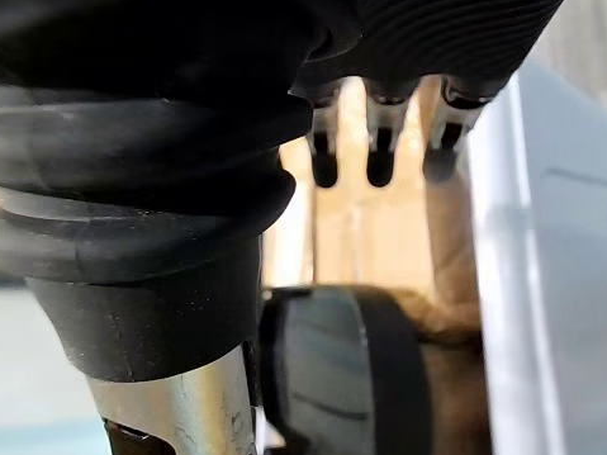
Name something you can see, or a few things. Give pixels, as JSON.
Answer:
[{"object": "bin wall", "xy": [578, 325]}, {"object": "housing", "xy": [337, 401]}]

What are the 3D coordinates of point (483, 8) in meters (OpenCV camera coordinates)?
(0.036, -0.043, 0.074)

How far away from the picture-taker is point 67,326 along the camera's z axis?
76 millimetres

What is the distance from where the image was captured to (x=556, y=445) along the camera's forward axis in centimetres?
26.6

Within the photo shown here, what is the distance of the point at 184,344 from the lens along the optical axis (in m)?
0.079

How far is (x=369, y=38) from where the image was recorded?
0.090 m

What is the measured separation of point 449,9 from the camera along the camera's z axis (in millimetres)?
74

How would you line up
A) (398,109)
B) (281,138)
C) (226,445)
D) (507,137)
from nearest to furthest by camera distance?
(281,138) < (226,445) < (398,109) < (507,137)

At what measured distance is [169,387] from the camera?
84 millimetres

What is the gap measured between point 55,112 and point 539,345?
324mm

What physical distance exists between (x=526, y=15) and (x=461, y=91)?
40 millimetres

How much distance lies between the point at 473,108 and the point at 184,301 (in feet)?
0.370

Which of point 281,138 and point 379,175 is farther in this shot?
point 379,175

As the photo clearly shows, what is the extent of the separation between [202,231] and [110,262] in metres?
0.014

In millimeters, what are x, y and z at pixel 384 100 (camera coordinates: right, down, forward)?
(28, -43, 129)

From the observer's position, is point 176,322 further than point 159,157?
Yes

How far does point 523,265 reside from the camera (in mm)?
287

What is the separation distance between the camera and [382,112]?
139mm
